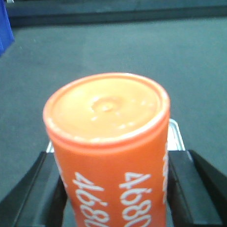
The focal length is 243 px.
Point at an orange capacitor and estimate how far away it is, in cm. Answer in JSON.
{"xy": [109, 153], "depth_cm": 7.0}
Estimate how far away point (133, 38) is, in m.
0.850
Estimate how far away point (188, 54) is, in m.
0.727
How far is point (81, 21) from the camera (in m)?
1.009
